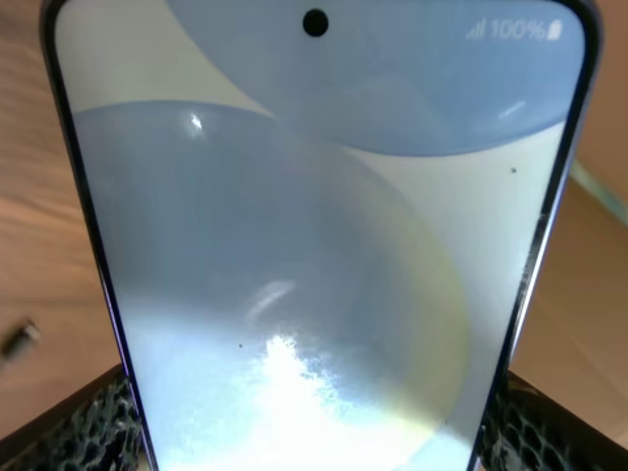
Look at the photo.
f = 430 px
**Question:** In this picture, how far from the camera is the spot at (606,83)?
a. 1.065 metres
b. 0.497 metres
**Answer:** b.

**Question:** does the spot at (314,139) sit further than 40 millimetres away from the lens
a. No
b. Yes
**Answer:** b.

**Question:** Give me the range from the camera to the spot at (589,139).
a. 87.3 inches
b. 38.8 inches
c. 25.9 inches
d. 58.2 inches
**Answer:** c.

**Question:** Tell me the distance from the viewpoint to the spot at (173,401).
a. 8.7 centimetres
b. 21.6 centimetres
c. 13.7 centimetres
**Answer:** a.

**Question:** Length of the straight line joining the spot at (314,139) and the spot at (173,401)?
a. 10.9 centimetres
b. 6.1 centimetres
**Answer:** b.

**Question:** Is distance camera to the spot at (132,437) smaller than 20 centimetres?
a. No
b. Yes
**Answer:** b.

